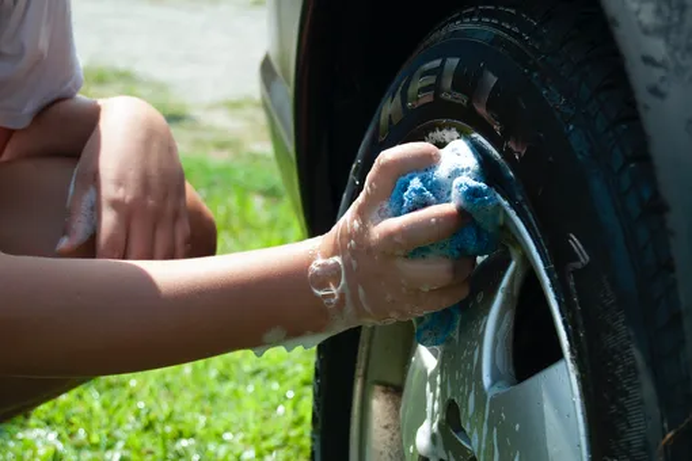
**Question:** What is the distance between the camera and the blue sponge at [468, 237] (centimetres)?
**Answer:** 101.9cm

